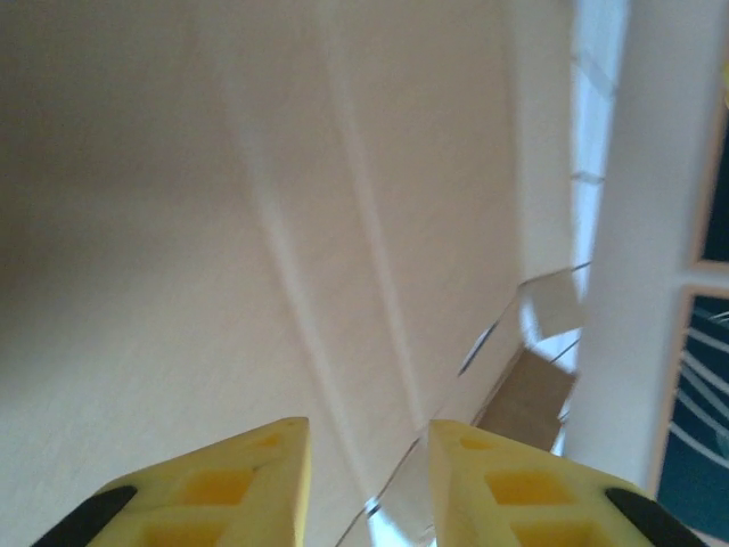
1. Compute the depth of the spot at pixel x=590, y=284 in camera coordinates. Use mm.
About 609 mm
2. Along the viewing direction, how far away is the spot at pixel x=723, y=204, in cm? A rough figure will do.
About 53 cm
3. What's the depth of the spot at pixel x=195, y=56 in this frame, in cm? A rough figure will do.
About 13 cm
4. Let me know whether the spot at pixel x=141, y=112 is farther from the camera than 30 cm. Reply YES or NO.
NO
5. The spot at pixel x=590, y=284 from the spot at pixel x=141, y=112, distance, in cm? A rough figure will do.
About 62 cm
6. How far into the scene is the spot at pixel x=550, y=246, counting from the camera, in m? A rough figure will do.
About 0.42 m
